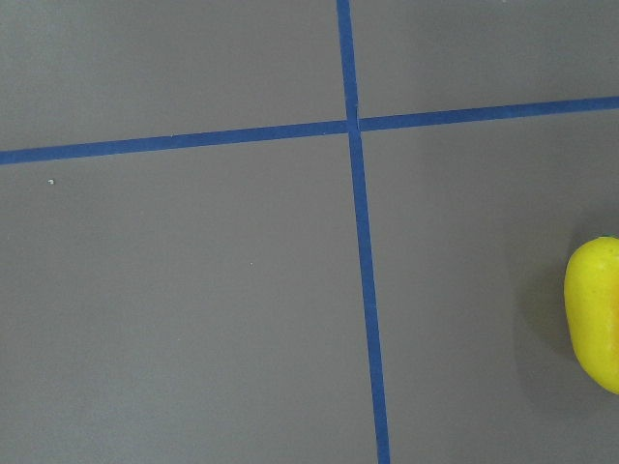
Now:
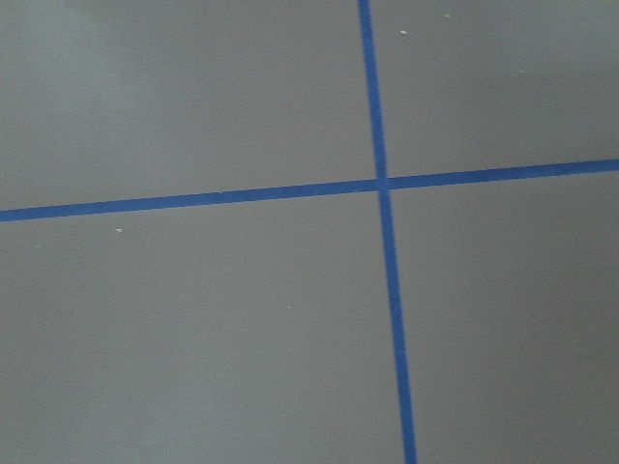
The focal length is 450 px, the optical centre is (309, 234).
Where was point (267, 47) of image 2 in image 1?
out of view
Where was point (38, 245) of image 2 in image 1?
out of view
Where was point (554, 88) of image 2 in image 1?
[487, 24]
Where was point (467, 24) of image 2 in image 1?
out of view
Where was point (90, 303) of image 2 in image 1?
out of view
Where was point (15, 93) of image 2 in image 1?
out of view
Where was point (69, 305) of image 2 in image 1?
out of view
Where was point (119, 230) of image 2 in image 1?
[1, 191]
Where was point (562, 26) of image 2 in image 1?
out of view
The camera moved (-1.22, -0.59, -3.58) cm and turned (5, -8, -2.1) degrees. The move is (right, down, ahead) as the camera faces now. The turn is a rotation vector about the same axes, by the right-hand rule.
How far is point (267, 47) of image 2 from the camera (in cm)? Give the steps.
In image 1: out of view, so can't triangulate
Estimated depth ≈ 41.7 cm
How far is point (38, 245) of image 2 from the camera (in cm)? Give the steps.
In image 1: out of view, so can't triangulate
Estimated depth ≈ 42.6 cm
